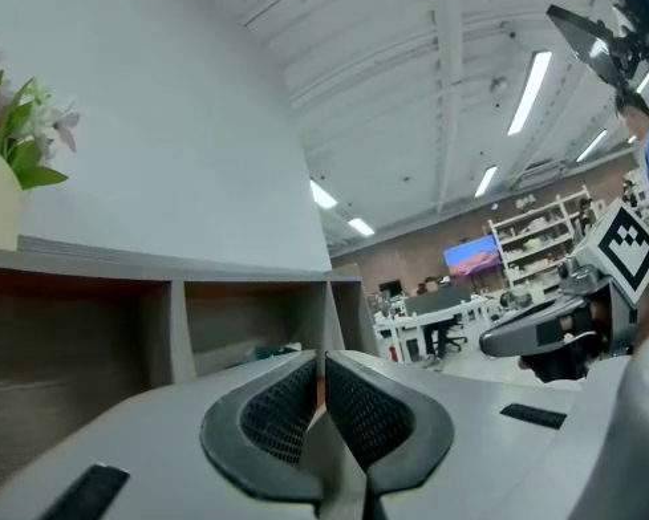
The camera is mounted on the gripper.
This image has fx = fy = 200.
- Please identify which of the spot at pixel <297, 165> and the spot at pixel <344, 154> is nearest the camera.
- the spot at pixel <297, 165>
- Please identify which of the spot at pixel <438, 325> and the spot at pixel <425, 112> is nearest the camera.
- the spot at pixel <425, 112>
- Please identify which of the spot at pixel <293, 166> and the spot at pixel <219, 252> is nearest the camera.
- the spot at pixel <219, 252>
